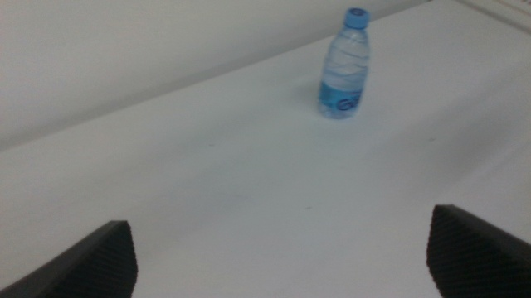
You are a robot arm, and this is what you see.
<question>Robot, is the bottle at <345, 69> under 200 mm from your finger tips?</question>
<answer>No.</answer>
